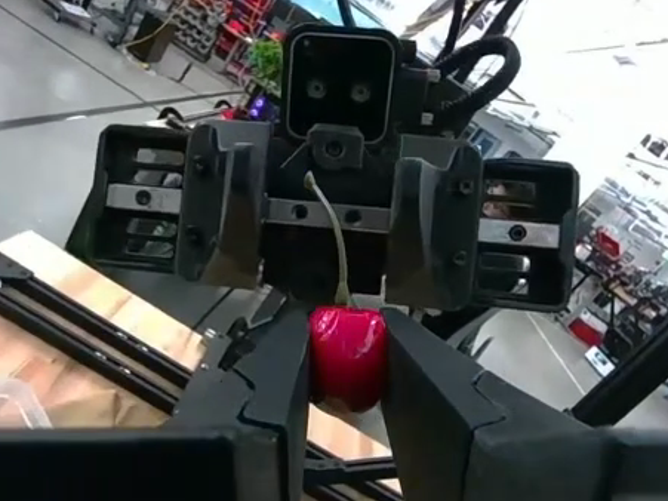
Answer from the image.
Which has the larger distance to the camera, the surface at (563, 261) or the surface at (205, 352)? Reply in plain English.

Of the surface at (563, 261) and the surface at (205, 352), the more distant from the viewpoint is the surface at (205, 352).

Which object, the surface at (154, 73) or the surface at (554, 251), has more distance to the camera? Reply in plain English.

Measured from the camera, the farther of the surface at (154, 73) and the surface at (554, 251) is the surface at (154, 73).

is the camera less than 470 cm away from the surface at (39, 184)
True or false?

true

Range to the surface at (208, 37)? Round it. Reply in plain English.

From the viewpoint of this photo, the surface at (208, 37) is 535 cm away.

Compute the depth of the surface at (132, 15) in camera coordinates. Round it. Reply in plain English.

The estimated depth of the surface at (132, 15) from the camera is 535 cm.

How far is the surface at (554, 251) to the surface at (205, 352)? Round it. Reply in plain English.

A straight line from the surface at (554, 251) to the surface at (205, 352) would be 62 cm long.

